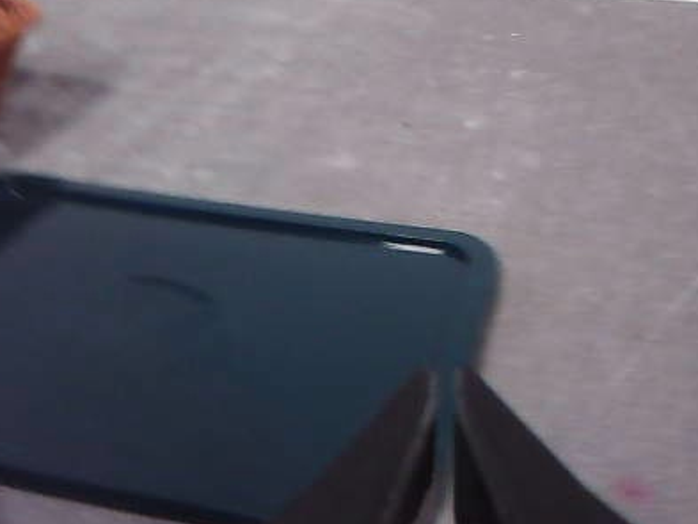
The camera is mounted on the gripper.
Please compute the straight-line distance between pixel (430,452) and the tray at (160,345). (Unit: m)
It comes to 0.231 metres.

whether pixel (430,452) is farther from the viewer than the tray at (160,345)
no

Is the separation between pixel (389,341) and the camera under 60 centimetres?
yes

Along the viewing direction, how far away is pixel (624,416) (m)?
Its depth is about 0.279 metres.

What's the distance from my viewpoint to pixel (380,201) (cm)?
About 40.4 centimetres from the camera.

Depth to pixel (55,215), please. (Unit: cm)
I'd say 40.2 centimetres.

